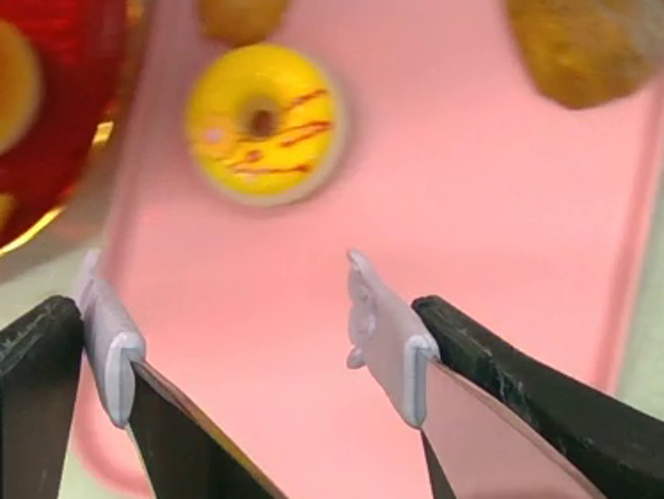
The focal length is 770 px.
If the doughnut seen at (267, 114) were picked up and set down at the pink tray seen at (490, 194), which way would it have moved across the image: left or right?
right
Is the doughnut seen at (267, 114) narrow enough to fit between fingers with a 30 millimeters opening?
No
Tell me if the pink tray seen at (490, 194) is up or down from the doughnut seen at (267, 114) in this photo.
down
